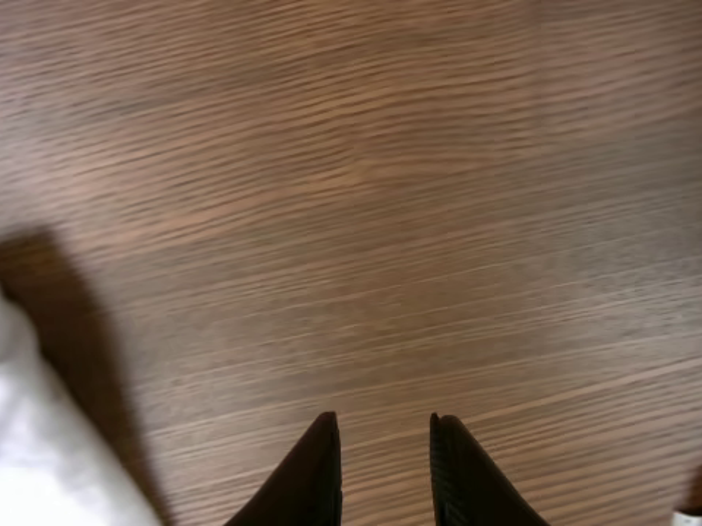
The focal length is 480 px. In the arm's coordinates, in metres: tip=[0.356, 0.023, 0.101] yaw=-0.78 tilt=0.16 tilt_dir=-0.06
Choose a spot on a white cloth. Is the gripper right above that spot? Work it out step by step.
White cloth: at (28, 469)
Spot straight below the gripper: (366, 260)
Offset right in the picture ~ -0.146 m
Offset up in the picture ~ -0.084 m
Picture right, in the arm's axes = (cos(yaw), sin(yaw)) = (cos(-0.78), sin(-0.78)) = (0.711, -0.703)
Picture up, in the arm's axes = (-sin(yaw), cos(yaw)) = (0.703, 0.711)
Move = offset right * picture right + offset up * picture up = -0.146 * (0.711, -0.703) + (-0.084) * (0.703, 0.711) = (-0.163, 0.043) m
New position = tip + move = (0.356, 0.023) + (-0.163, 0.043) = (0.193, 0.066) m
Length of the move = sqrt((-0.163)**2 + 0.043**2) = 0.169 m
Lined up (within 0.02 m)? 0.169 >= 0.02, so no
